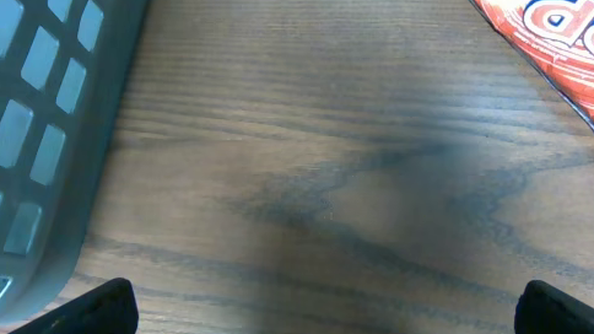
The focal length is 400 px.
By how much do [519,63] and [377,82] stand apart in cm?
8.1

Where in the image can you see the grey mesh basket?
[12, 100]

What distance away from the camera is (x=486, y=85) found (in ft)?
0.71

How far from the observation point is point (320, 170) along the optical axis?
0.22 meters

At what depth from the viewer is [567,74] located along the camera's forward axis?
0.19 metres

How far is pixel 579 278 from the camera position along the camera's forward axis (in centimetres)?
17.5

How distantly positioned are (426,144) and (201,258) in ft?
0.44

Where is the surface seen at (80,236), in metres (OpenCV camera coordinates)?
(-0.121, 0.039, 0.231)

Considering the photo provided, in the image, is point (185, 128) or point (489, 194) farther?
point (185, 128)

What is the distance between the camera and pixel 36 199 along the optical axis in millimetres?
190

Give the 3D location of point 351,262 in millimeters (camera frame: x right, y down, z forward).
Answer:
(28, 48, 200)

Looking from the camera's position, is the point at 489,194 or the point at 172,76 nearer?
the point at 489,194

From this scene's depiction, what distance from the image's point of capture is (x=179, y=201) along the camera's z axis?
23.1 cm

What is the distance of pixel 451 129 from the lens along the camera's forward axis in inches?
8.35

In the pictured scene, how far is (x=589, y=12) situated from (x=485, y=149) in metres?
0.09

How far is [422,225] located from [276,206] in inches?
3.04

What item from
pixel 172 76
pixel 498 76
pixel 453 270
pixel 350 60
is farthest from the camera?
pixel 172 76

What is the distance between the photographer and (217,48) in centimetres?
26.3
